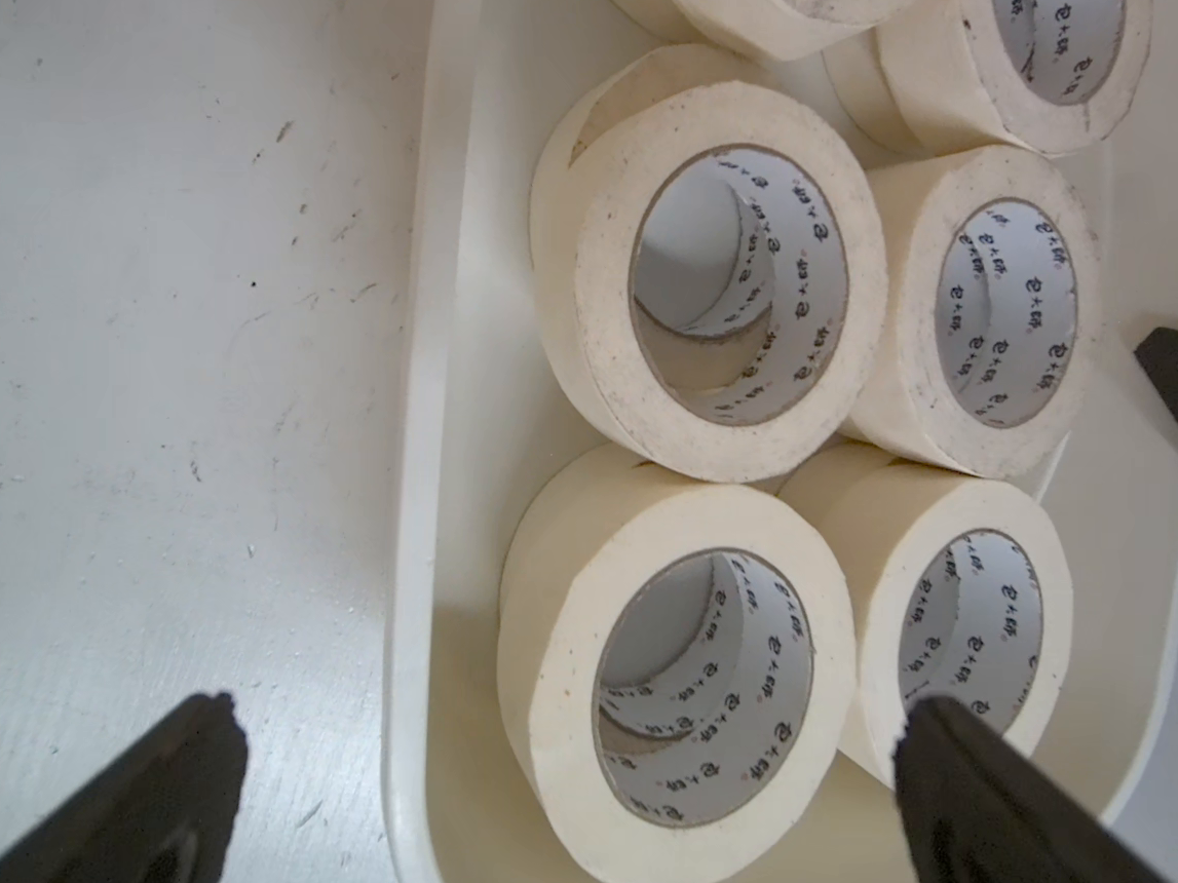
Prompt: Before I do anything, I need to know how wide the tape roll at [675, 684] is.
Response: 11.2 centimetres

